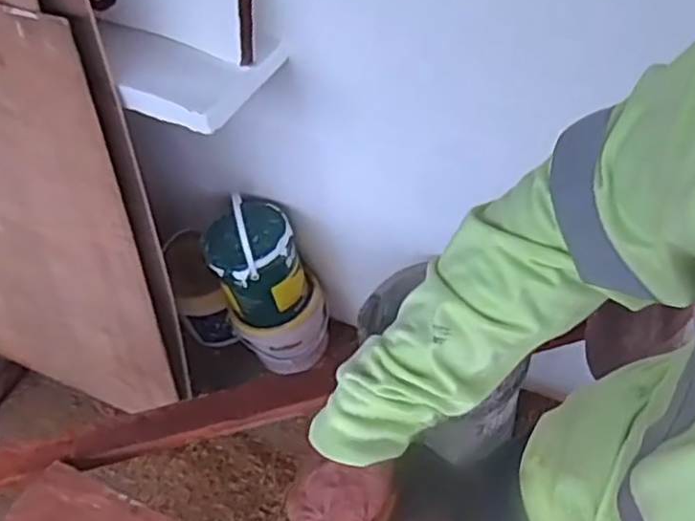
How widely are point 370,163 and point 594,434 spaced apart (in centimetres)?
91.5

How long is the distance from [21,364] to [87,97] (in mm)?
918

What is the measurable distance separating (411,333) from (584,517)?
0.237 meters

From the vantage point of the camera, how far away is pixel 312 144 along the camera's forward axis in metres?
1.330

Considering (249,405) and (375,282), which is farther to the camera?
(375,282)

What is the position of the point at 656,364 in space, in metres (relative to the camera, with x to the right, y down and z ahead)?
(0.245, 0.083, 0.505)

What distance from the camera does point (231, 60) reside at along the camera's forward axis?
1.068m

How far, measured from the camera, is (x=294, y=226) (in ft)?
4.958

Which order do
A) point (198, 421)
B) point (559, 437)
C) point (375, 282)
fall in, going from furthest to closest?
point (375, 282) → point (198, 421) → point (559, 437)

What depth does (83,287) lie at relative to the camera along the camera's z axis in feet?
4.537

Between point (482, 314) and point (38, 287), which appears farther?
point (38, 287)

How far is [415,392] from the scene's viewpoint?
0.426 meters

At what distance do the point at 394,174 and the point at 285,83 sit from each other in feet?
0.955

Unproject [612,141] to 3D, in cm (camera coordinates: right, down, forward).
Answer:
(13.3, -6.0, 32.4)

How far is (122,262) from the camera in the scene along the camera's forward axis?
1250 mm

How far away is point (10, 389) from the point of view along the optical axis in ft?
5.641

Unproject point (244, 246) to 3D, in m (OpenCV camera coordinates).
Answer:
(-0.192, -0.027, 1.363)

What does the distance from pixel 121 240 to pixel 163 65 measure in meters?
0.301

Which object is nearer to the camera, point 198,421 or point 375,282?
point 198,421

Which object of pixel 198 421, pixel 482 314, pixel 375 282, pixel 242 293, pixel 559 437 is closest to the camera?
pixel 482 314

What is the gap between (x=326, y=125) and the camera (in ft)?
4.261

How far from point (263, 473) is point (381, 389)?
1143mm

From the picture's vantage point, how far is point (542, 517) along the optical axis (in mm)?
547
